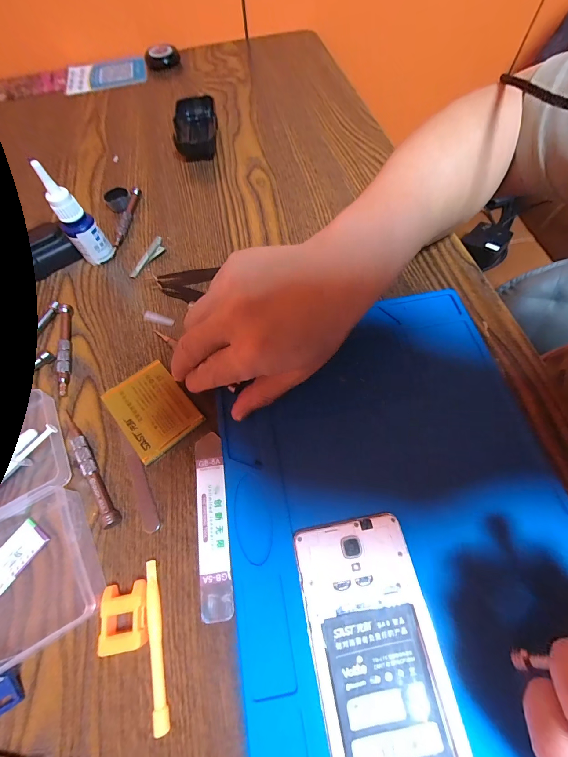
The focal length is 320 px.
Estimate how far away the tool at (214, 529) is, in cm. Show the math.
Edge pixels: (207, 434), (219, 623)
Actual size across the view ≈ 13.1 cm
Size in pixels = √((219 − 207)² + (623 − 434)²) = 189 px
Depth = focal length × actual size / size in pixels = 320 × 13.1 / 189 = 22.2 cm
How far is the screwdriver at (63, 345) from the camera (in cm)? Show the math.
Edge pixels: (64, 304), (63, 396)
Actual size across the view ≈ 8.4 cm
Size in pixels = √((64 − 63)² + (396 − 304)²) = 92 px
Depth = focal length × actual size / size in pixels = 320 × 8.4 / 92 = 29.2 cm
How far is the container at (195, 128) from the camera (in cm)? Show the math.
Edge pixels: (195, 96), (195, 161)
Actual size across the view ≈ 8.8 cm
Size in pixels = 161 − 96 = 65 px
Depth = focal length × actual size / size in pixels = 320 × 8.8 / 65 = 43.3 cm
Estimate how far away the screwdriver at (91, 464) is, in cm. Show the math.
Edge pixels: (65, 415), (114, 526)
Actual size across the view ≈ 9.1 cm
Size in pixels = √((114 − 65)² + (526 − 415)²) = 121 px
Depth = focal length × actual size / size in pixels = 320 × 9.1 / 121 = 24.1 cm
